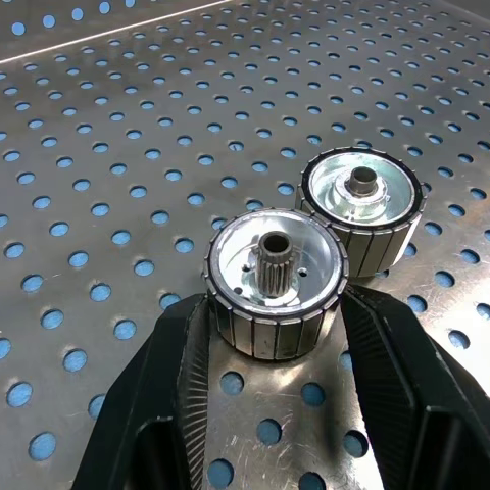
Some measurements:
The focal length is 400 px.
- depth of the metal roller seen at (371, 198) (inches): 5
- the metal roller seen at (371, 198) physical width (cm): 4
